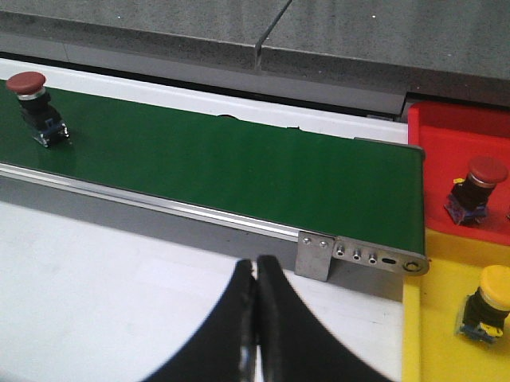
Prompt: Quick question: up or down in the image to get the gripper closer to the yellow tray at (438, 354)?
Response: down

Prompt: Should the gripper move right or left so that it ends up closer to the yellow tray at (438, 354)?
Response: right

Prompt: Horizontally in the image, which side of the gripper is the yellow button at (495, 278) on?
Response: right

